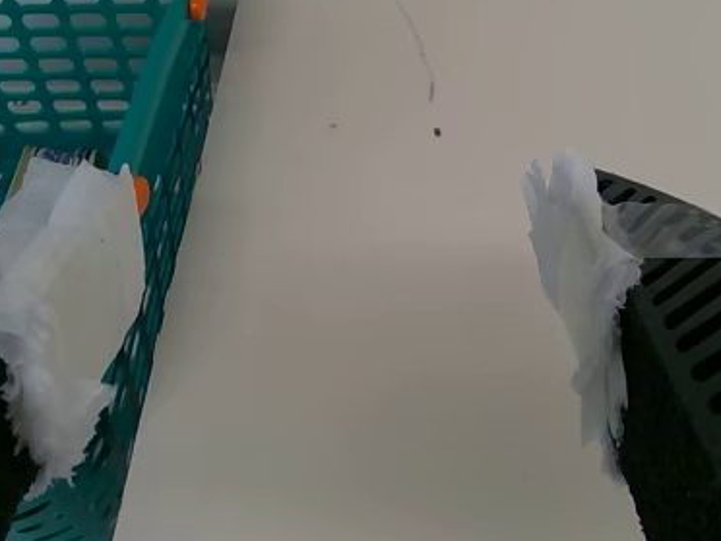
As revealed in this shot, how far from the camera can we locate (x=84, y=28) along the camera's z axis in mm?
538

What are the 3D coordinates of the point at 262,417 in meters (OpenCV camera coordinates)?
(-0.041, 0.061, 0.329)

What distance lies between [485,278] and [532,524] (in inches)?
4.54

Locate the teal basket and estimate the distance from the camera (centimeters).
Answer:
(177, 138), 37.7 centimeters

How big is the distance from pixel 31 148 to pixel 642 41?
0.471 metres

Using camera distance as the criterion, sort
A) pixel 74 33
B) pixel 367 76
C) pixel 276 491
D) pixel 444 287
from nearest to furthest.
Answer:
pixel 276 491 < pixel 444 287 < pixel 367 76 < pixel 74 33

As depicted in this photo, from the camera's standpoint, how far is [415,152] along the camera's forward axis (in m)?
0.417

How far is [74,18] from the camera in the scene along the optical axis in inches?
21.03

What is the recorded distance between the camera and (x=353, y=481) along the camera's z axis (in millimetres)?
312

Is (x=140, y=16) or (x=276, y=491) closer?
(x=276, y=491)

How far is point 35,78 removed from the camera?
1.873 feet

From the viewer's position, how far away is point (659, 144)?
1.353 feet

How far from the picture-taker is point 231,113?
1.439ft

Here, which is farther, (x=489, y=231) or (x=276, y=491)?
(x=489, y=231)

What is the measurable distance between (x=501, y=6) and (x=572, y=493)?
325 millimetres

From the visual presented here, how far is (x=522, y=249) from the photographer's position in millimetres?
375

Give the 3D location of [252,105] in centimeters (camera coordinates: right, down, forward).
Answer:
(-6.3, -9.7, 44.2)

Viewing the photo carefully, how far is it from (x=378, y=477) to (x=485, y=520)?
45mm
